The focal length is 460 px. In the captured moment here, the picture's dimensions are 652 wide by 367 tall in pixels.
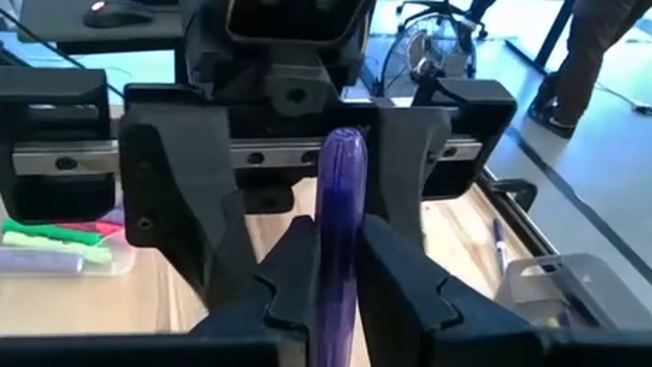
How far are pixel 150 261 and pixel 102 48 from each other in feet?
1.629

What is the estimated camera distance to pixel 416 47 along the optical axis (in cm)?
240.1

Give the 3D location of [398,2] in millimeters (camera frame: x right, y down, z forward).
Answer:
(563, -1413, 3525)

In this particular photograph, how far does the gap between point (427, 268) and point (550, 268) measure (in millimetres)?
565

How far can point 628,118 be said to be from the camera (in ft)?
10.128

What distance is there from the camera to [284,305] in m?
0.065

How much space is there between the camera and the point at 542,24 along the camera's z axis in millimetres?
4110

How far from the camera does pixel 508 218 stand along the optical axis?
718 mm

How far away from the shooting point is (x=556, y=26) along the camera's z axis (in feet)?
10.567

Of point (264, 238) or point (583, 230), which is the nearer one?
point (264, 238)

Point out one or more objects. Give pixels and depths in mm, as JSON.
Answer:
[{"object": "purple marker", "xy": [340, 204], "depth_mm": 96}]

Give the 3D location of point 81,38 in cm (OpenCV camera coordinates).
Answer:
(-45.2, -26.7, 80.0)

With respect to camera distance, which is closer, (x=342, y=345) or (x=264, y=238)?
(x=342, y=345)

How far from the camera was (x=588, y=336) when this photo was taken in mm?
37

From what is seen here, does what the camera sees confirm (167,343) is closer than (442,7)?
Yes

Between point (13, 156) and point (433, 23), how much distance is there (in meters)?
3.241

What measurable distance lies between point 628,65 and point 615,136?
4.232 feet

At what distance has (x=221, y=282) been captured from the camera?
0.114 metres
